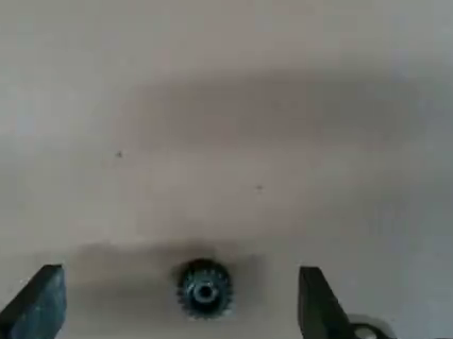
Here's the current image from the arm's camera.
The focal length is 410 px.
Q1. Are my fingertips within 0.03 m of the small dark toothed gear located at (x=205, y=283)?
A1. yes

